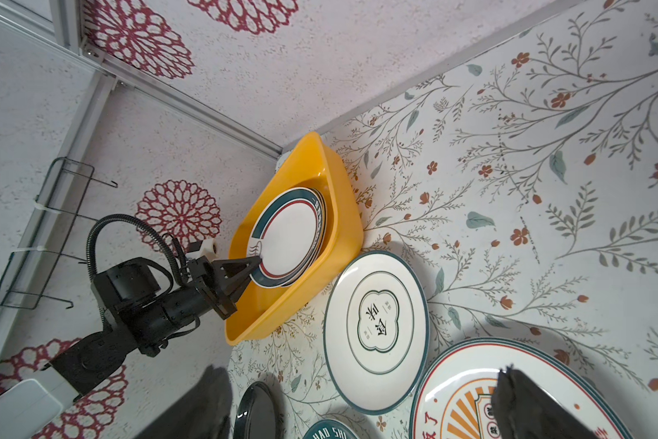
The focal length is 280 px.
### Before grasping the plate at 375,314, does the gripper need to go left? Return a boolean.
False

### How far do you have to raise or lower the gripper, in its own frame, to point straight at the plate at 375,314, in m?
0.172m down

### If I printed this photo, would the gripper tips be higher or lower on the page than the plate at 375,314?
Lower

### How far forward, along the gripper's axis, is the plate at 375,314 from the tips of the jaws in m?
~0.216m

